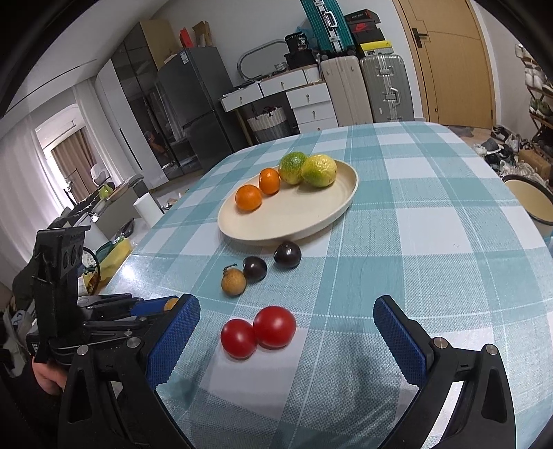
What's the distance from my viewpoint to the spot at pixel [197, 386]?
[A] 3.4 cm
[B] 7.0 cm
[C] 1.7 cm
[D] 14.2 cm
D
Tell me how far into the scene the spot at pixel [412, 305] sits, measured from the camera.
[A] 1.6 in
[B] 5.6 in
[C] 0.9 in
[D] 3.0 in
B
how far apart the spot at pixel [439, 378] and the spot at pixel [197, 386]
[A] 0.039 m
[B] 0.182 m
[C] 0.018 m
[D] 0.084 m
B
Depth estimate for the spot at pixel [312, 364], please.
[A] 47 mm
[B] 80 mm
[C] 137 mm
C
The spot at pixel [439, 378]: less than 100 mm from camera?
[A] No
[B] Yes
B
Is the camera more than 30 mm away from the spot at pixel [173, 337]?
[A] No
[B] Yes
B
